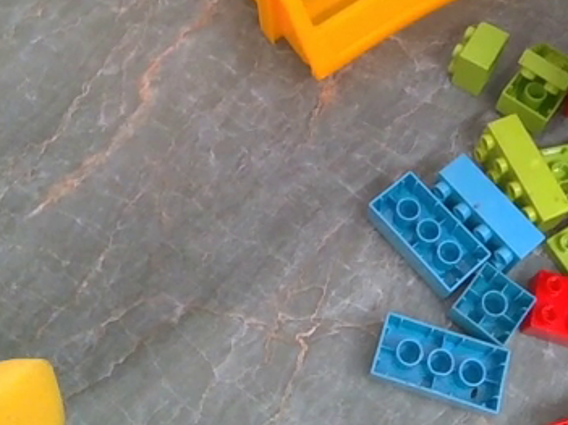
[INFO] the light blue plastic brick at pixel (444, 364) width across: 32 mm
[INFO] the blue lego at pixel (494, 306) measured width: 32 mm
[INFO] the light blue plastic brick at pixel (444, 364) depth from viewpoint: 320 mm
[INFO] the blue lego at pixel (494, 306) camera range: 334 mm
[INFO] the light blue plastic brick at pixel (444, 364) length estimate: 64 mm
